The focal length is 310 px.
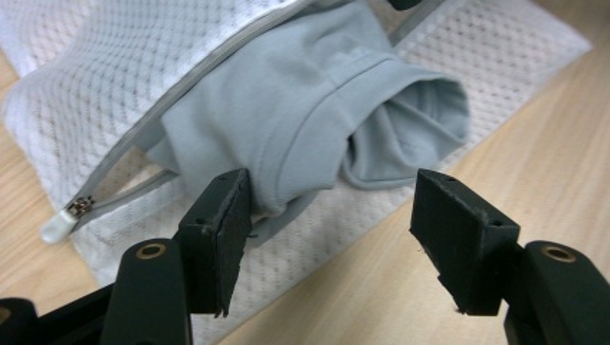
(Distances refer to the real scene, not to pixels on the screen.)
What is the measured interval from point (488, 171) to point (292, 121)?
0.12 m

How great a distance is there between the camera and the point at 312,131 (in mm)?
95

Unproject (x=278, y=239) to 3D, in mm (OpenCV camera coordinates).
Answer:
(-13, 31, 147)

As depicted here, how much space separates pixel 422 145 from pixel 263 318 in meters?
0.11

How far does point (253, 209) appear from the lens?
0.332 feet

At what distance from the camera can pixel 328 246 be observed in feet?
0.48

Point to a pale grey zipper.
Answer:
(190, 79)

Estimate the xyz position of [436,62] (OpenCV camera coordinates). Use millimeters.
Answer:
(81, -68, 190)

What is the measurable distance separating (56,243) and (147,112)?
8.2 cm

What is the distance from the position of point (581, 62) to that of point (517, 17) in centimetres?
5.4

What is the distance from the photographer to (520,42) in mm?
188

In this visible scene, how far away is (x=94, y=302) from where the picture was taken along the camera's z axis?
6.0cm

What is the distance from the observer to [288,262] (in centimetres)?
14.3

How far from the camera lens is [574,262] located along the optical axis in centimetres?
6.1

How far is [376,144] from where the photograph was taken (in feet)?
0.51

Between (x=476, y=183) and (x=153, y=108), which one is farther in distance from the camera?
(x=476, y=183)

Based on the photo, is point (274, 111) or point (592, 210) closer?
point (274, 111)

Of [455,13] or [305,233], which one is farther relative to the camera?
[455,13]
